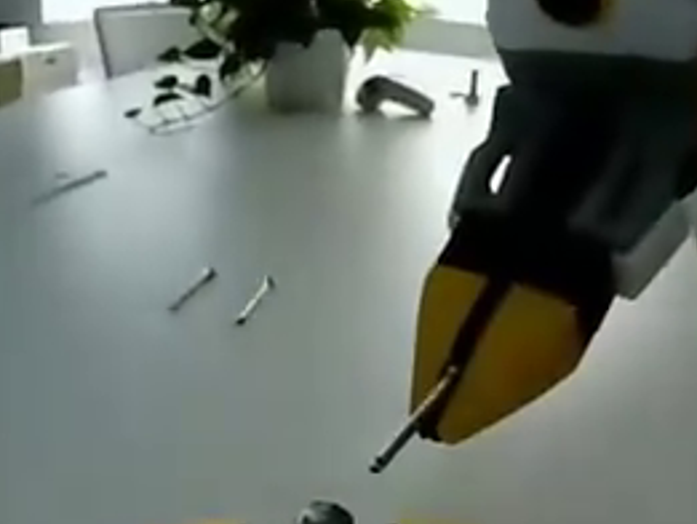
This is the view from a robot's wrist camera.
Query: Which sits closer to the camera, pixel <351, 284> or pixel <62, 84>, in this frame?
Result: Pixel <351, 284>
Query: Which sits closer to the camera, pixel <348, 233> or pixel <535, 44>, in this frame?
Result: Pixel <535, 44>
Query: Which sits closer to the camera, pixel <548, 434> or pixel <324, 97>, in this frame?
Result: Pixel <548, 434>
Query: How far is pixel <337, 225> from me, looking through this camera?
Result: Approximately 0.440 m
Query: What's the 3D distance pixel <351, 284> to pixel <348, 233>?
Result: Approximately 0.083 m
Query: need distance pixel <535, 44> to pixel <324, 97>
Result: Approximately 0.729 m
